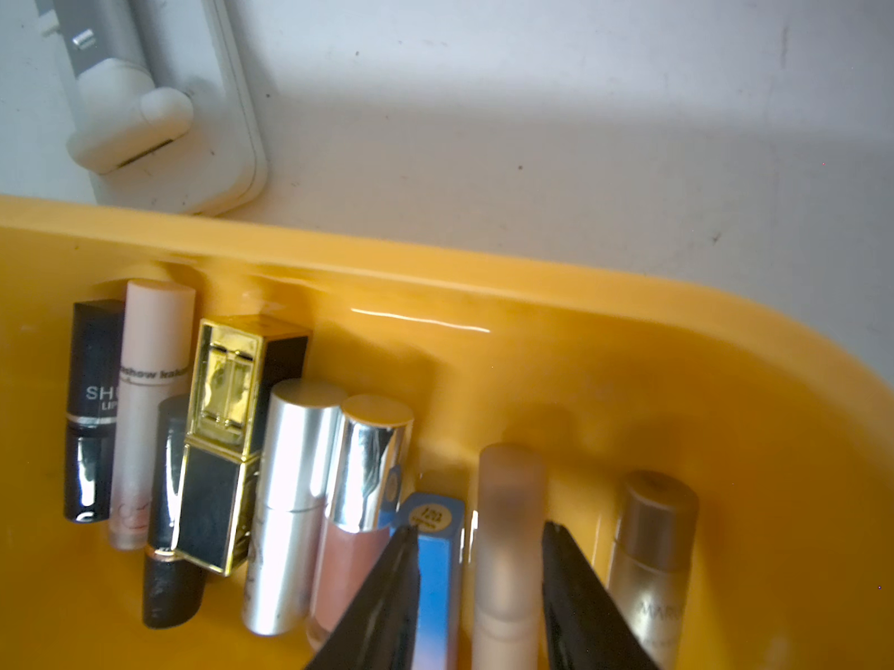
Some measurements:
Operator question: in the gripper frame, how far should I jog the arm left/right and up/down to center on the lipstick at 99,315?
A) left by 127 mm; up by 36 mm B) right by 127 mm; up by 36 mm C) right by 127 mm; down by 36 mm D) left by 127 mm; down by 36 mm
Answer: A)
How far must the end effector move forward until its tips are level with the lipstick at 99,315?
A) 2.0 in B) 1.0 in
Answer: A)
